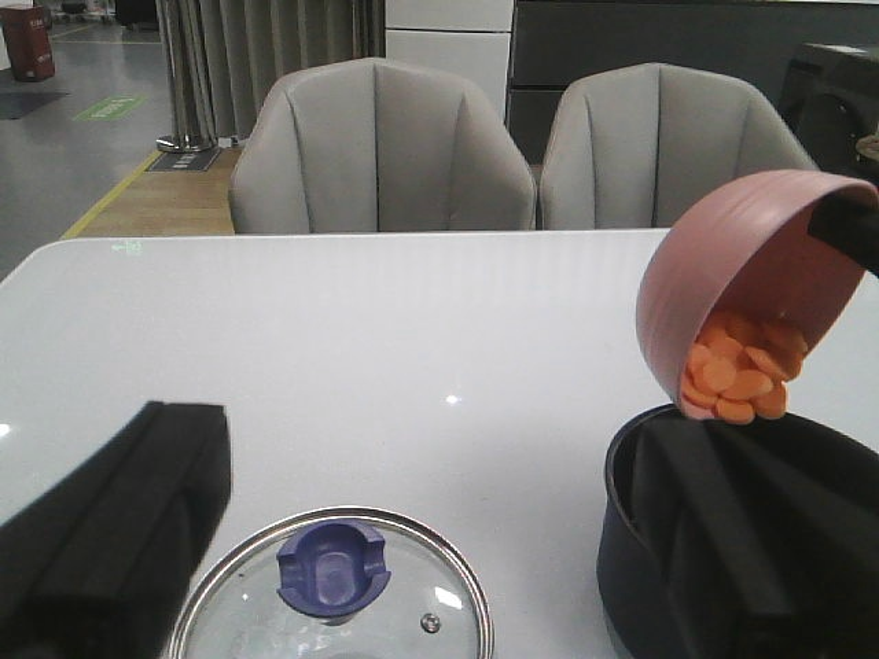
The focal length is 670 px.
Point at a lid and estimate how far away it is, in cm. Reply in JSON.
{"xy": [334, 582], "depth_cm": 34.7}
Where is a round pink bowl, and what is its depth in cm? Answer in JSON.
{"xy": [739, 253], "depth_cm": 26.6}
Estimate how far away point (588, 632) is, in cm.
37.9
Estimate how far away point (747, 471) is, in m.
0.086
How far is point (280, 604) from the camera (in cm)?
39.3
